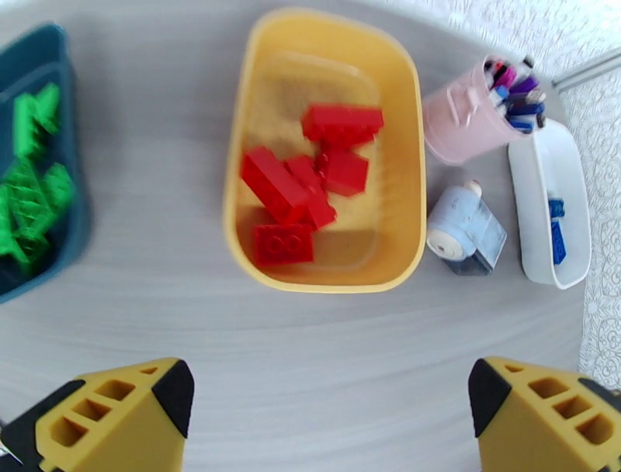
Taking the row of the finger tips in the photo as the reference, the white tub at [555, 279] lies above it.
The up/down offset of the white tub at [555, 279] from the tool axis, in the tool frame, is 5 inches down.
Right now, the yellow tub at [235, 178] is 7 inches from the gripper tips.
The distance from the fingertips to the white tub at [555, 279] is 16 inches.
